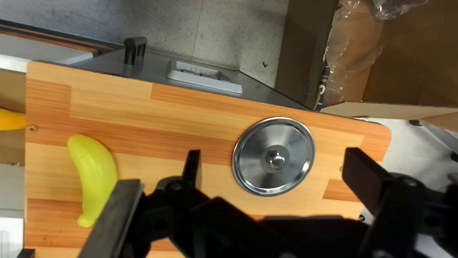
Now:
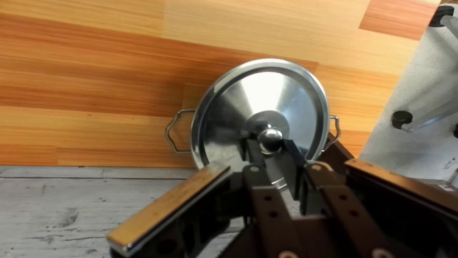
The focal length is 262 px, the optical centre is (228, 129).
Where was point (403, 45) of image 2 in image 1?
[353, 207]
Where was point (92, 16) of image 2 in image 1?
hidden
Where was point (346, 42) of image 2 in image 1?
[315, 208]
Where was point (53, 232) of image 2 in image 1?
out of view
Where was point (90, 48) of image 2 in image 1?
hidden
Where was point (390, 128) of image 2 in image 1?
hidden
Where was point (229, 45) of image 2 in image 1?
hidden
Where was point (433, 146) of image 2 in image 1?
hidden
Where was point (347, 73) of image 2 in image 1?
hidden
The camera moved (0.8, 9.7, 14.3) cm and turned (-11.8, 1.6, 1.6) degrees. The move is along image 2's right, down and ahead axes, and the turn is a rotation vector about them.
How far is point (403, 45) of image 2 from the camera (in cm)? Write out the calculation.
Same point in image 1: (353, 207)
Lens distortion: small
Without the rotation = (353, 207) rotated by (11.8, -1.6, -1.6) degrees = (341, 147)
Parallax in y = 147 - 45 = 102 px
Pixels from centre = 147 - 129 = 18 px
Depth = (focal length * move down - pixels from centre * move ahead) / parallax = (262 * 9.7 - 18 * 14.3) / 102 = (2541.4 - 257.4) / 102 = 2284 / 102 = 22.4 cm
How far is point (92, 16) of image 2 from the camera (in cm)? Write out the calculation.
Same point in image 1: hidden, so can't triangulate
Depth by eye: about 16.4 cm
